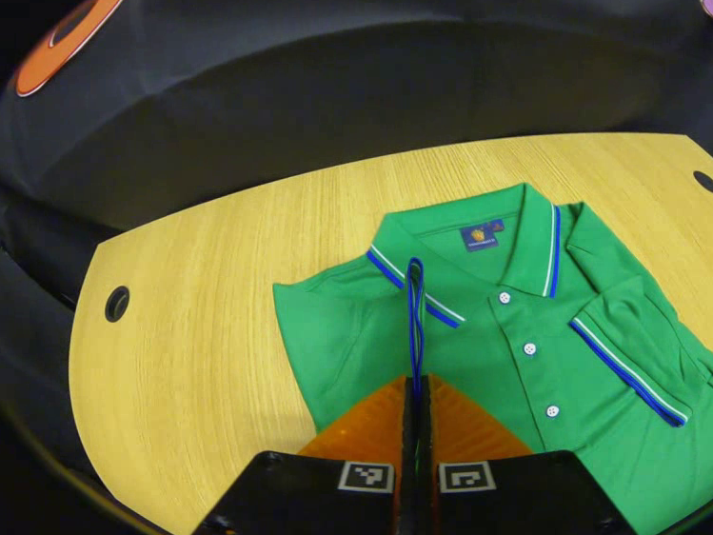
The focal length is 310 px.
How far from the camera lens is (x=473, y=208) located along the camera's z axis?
0.25 metres

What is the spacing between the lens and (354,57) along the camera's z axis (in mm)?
218

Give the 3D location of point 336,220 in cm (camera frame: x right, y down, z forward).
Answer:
(-2.0, -5.1, 28.9)

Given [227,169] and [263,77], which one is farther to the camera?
[227,169]

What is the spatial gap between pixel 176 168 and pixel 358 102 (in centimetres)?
22.7

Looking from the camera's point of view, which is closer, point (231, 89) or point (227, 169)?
point (231, 89)

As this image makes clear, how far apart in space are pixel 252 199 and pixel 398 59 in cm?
23.1

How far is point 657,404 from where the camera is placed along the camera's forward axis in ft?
0.36

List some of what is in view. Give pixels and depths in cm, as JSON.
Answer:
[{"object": "wooden bench", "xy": [197, 368], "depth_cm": 23.2}, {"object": "shirt", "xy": [521, 359], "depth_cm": 16.9}]

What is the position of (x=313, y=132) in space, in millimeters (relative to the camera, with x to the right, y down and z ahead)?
(-52, -159, 293)

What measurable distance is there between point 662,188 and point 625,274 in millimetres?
196

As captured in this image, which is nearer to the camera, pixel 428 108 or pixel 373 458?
pixel 373 458

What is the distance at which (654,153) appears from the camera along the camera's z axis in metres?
0.24

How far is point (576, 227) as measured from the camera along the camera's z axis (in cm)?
20.2

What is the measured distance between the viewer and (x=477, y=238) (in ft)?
0.78

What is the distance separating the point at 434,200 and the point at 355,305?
0.14 meters

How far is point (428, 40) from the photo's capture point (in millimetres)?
201

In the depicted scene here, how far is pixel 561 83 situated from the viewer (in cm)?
22.9
